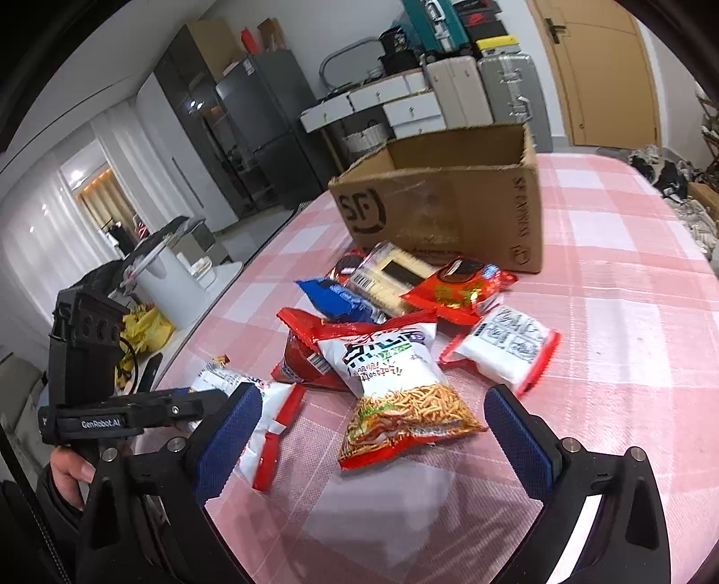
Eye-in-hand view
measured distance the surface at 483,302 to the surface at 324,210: 1.5 feet
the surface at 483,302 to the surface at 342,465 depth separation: 0.2 feet
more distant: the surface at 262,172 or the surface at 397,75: The surface at 262,172
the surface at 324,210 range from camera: 1.8 feet
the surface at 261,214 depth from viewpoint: 9.9 feet
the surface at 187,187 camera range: 9.3 feet
